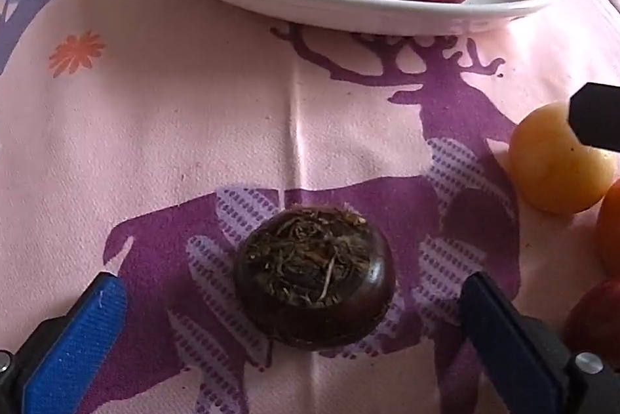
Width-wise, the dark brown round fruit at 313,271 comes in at 1.6 inches.
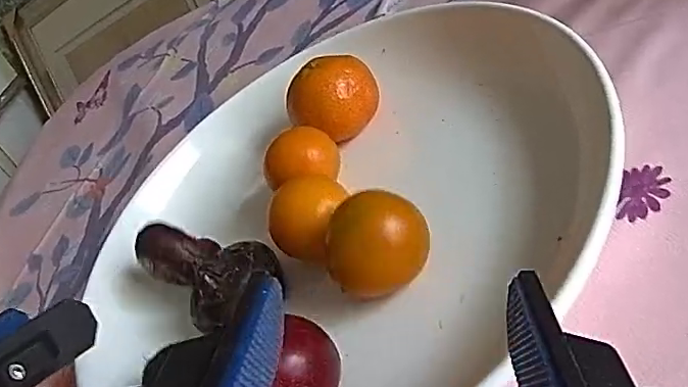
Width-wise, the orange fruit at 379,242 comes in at 1.4 inches.
